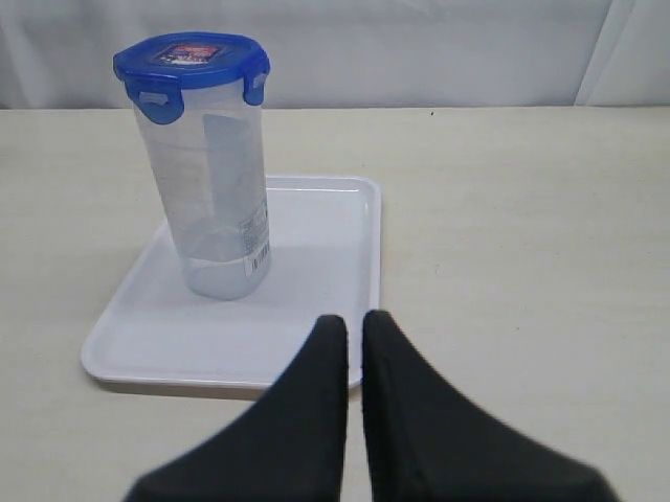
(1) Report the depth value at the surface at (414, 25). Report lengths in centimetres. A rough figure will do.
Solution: 66 centimetres
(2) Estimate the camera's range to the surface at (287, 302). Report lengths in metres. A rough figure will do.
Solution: 0.40 metres
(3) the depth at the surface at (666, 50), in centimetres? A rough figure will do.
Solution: 67 centimetres
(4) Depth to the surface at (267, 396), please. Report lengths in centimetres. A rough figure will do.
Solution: 8 centimetres
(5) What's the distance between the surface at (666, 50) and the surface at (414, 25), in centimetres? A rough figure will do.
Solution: 33 centimetres
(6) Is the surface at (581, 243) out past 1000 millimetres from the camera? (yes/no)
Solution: no
